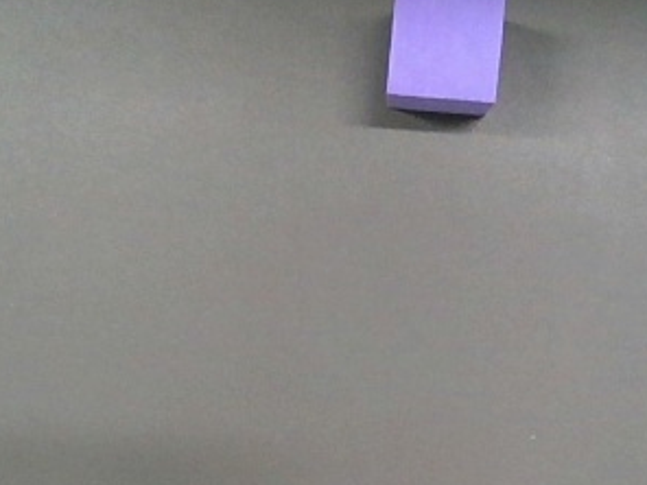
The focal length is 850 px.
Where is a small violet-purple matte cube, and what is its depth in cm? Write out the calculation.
Location: (446, 29)
Edge pixels: (392, 44), (499, 54)
Size in the image = √((499 - 392)² + (54 - 44)²) = 107 px
Real size ≈ 5.9 cm
Distance from the camera = focal length · real size / size in the image = 850 · 5.9 / 107 = 46.9 cm
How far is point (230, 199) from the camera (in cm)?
54.1
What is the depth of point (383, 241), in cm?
54.1
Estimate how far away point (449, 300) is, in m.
0.545
